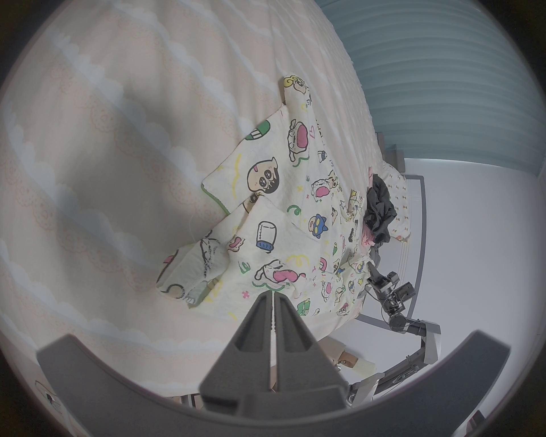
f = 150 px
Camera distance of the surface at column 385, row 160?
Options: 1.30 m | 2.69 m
1.30 m

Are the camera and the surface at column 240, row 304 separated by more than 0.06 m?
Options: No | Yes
Yes

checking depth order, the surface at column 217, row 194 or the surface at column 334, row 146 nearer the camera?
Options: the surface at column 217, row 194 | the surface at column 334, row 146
the surface at column 217, row 194

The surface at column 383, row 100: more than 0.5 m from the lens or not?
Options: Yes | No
Yes

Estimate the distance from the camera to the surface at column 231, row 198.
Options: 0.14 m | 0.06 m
0.14 m

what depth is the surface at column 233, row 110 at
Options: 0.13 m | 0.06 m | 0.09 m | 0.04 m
0.13 m

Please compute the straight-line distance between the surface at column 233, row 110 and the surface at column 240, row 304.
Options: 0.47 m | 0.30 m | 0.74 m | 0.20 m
0.20 m

